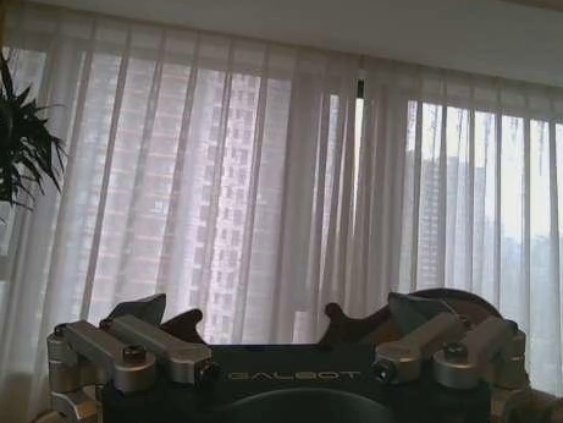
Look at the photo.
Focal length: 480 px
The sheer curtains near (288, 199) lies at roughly 2.6 m from the camera.
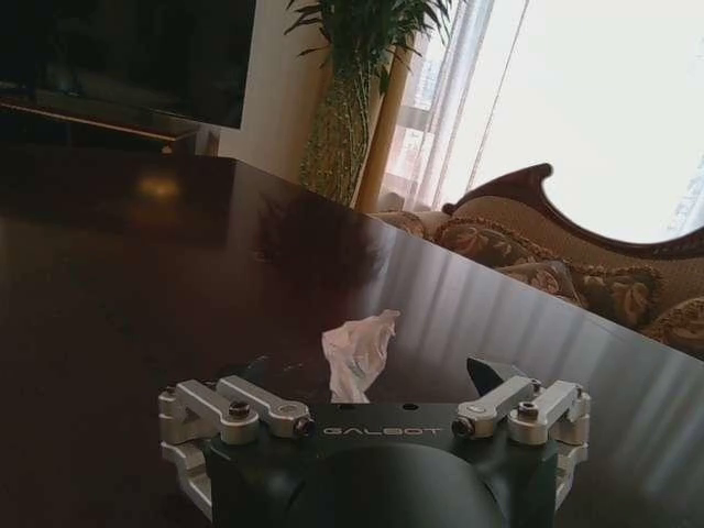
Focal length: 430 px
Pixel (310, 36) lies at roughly 2.7 m from the camera.
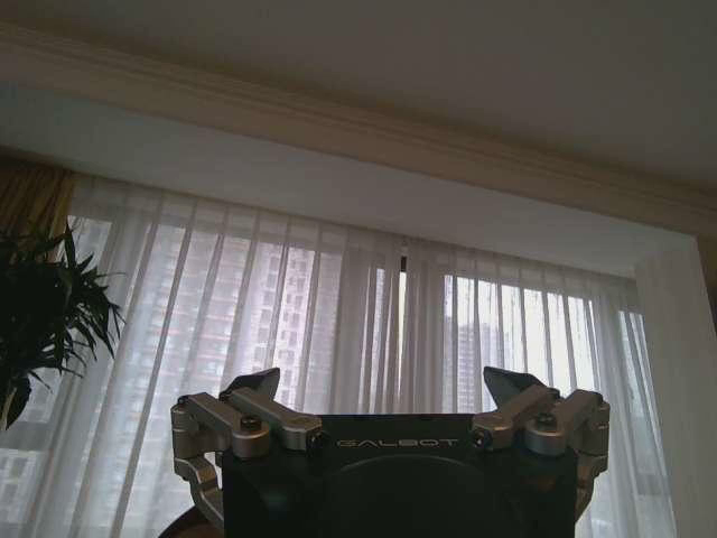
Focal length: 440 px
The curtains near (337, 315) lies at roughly 2.7 m from the camera.
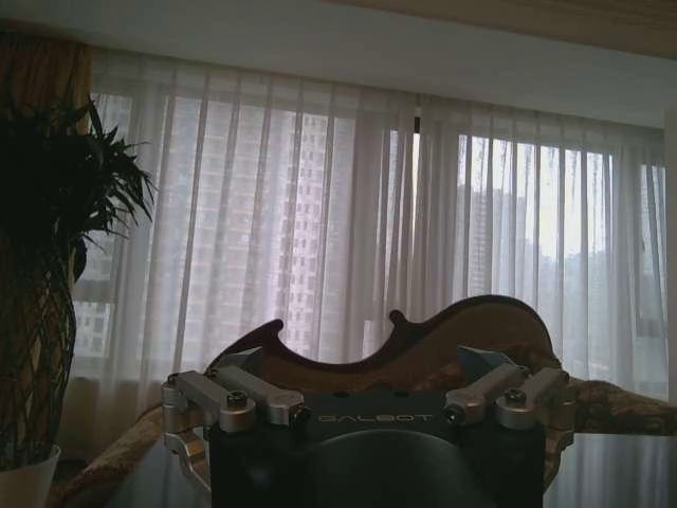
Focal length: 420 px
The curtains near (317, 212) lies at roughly 2.6 m from the camera.
